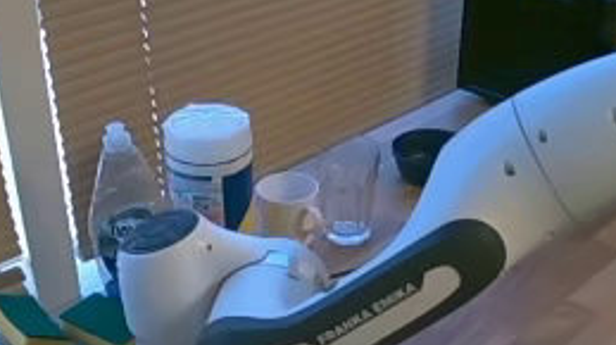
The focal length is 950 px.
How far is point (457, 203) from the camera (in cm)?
68.4
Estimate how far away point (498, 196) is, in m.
0.68
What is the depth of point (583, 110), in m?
0.67
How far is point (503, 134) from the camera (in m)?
0.69
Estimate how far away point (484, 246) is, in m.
0.68
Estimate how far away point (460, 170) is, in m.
0.70
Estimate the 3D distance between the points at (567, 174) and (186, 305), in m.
0.32
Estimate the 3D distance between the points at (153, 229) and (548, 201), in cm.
32.3
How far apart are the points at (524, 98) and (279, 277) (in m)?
0.24
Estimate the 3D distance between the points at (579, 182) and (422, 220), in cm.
11.4
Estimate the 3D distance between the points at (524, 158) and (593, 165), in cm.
4.7
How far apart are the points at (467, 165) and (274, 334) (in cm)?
18.8
